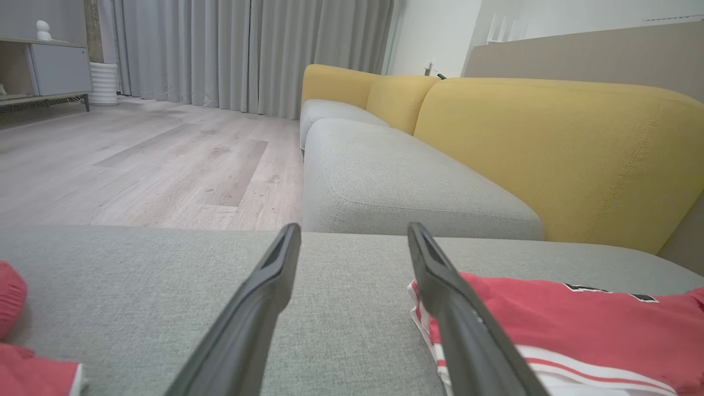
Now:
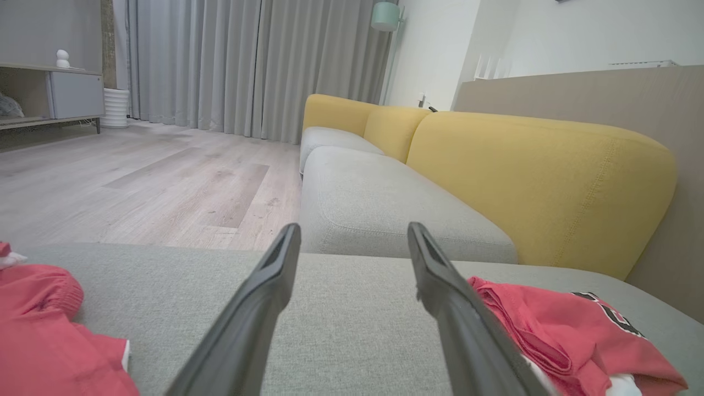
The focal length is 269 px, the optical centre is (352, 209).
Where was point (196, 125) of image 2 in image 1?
[189, 101]
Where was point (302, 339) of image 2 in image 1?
[326, 348]
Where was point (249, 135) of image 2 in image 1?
[246, 110]
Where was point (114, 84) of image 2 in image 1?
[101, 58]
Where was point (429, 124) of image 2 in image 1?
[439, 92]
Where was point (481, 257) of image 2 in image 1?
[506, 233]
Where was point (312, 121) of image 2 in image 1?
[310, 93]
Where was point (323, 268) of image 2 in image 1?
[341, 251]
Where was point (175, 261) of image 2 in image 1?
[158, 246]
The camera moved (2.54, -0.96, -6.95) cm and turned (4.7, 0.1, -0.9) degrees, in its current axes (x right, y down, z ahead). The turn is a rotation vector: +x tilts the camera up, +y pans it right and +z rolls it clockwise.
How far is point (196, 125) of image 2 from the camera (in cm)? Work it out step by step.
Match in image 1: (189, 101)
Lens distortion: small
Without the rotation = (189, 101) rotated by (-4.7, -0.1, 0.9) degrees = (195, 123)
Shift in y = 123 − 125 = -2 px, too small to triangulate
Depth ≈ 324.3 cm
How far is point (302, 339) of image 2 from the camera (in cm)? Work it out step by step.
Match in image 1: (326, 348)
Lens distortion: small
Without the rotation = (326, 348) rotated by (-4.7, -0.1, 0.9) degrees = (322, 377)
Shift in y = 377 − 339 = 38 px
Pixels from centre = 377 − 209 = 168 px
Depth = (focal length × move down − pixels from centre × move ahead) / shift = (269 × (-0.96) − 168 × (-6.95)) / 38 = (-258.24 − (-1167.6)) / 38 = 909.36 / 38 = 23.9 cm
